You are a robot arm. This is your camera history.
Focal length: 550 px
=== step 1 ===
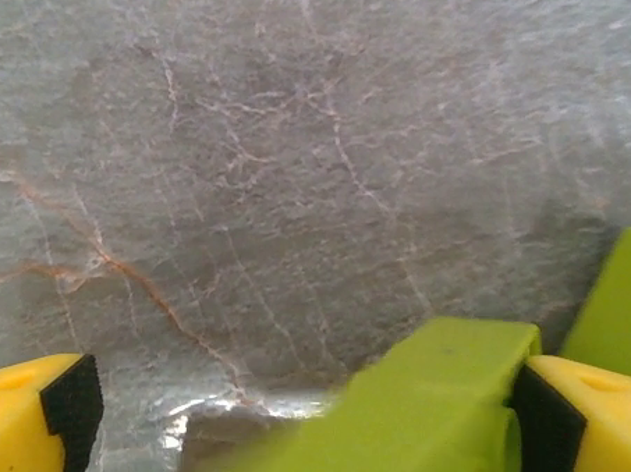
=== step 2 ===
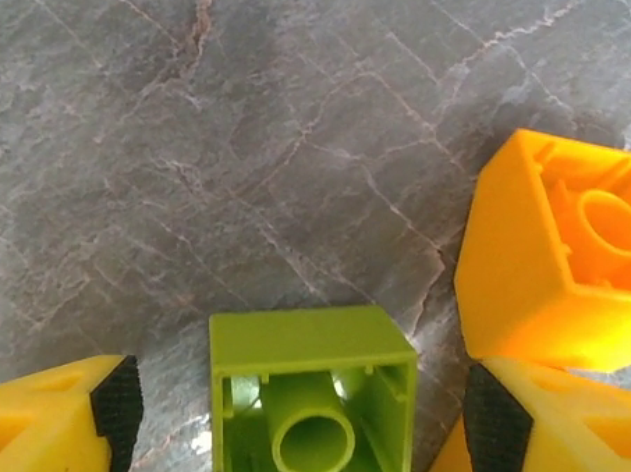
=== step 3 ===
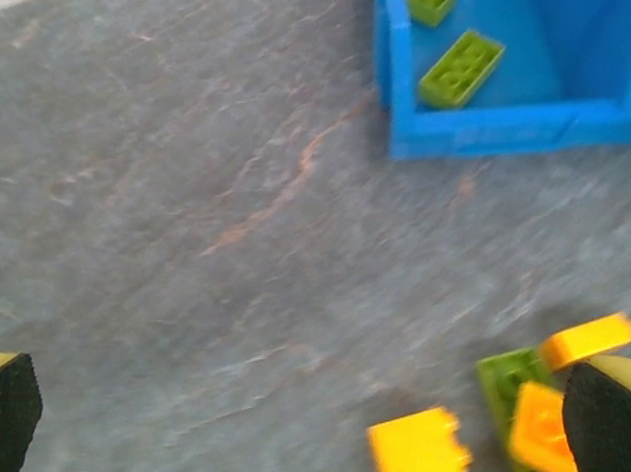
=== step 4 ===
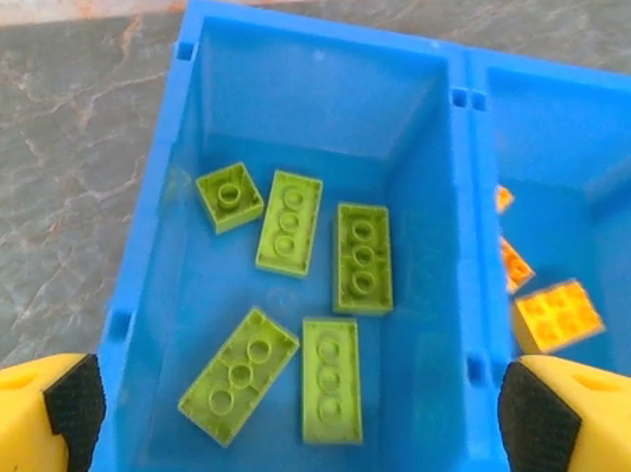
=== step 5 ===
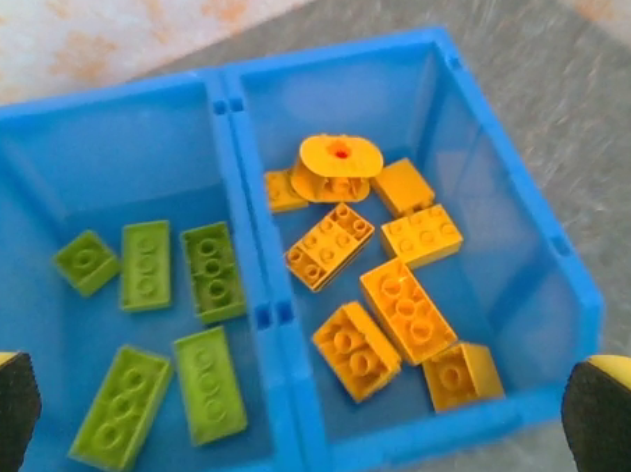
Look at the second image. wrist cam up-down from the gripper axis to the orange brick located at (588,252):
0.9in up.
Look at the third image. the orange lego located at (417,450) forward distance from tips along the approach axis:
4.6in.
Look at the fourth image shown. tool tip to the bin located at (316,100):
10.0in.
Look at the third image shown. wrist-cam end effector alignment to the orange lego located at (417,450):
2.3in right / 6.7in down.
